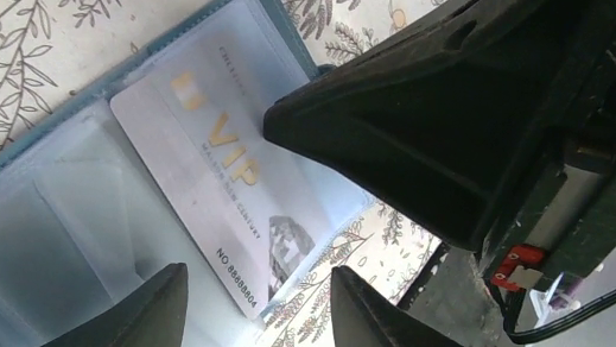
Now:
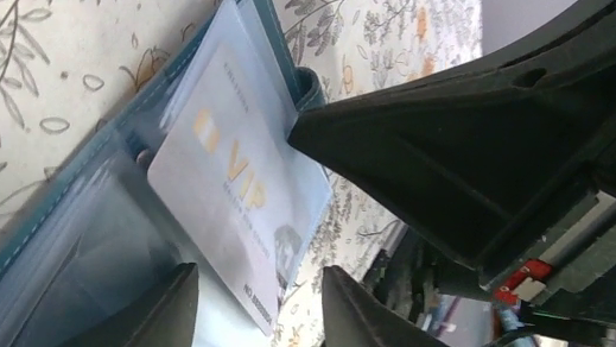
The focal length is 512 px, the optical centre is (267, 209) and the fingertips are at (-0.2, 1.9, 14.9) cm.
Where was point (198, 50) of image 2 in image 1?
[177, 44]
